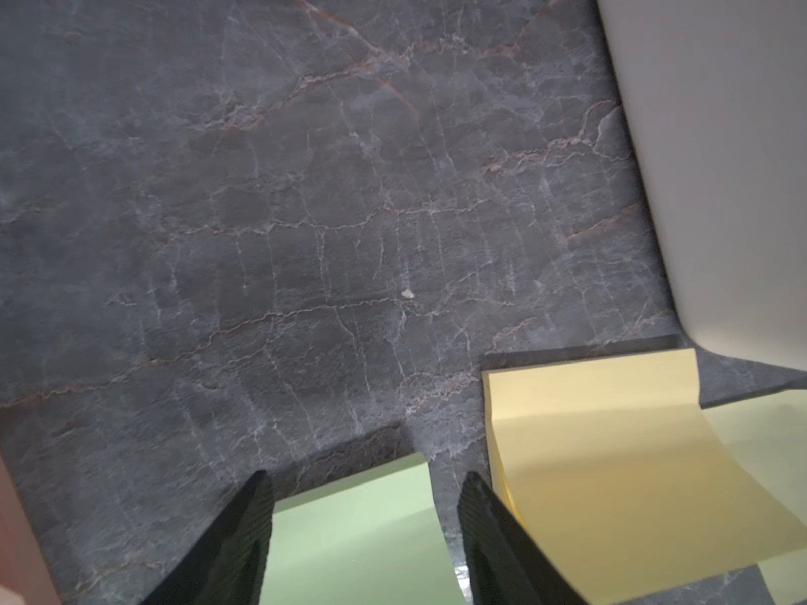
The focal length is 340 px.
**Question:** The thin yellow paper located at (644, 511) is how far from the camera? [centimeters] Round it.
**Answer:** 12 centimetres

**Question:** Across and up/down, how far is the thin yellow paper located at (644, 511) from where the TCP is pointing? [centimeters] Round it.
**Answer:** Right by 10 centimetres, down by 3 centimetres

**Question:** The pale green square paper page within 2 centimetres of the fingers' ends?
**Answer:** No

